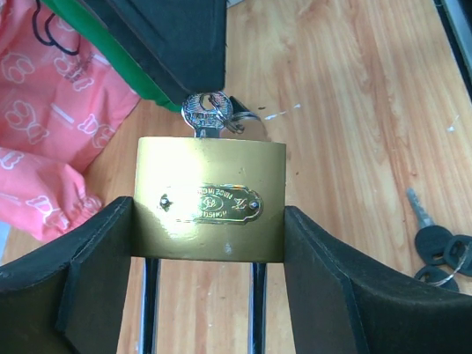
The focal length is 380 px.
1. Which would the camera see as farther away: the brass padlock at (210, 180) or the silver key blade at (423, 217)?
the silver key blade
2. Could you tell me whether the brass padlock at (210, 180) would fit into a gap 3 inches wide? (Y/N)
Y
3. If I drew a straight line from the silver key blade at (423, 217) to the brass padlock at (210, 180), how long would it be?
225 millimetres
